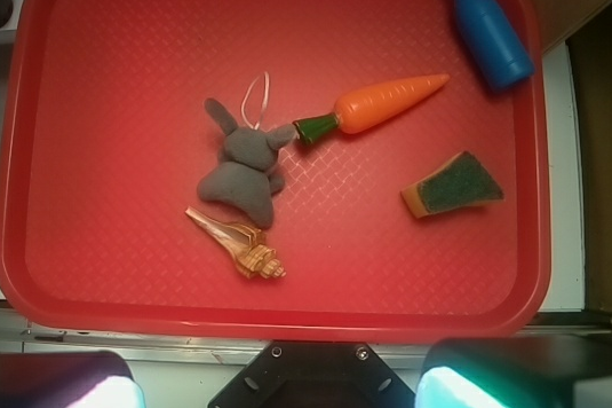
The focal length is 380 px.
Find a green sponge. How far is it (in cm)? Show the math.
Location: (461, 183)
Edge pixels: (416, 217), (486, 171)
Span in the image = sqrt((486 - 416)^2 + (217 - 171)^2) = 84 px
Actual span: about 5.9 cm
Distance from the camera = focal length * actual span / span in the image = 380 * 5.9 / 84 = 26.7 cm
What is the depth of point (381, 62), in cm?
29.5
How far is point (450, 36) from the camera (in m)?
0.296
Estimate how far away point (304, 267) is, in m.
0.285
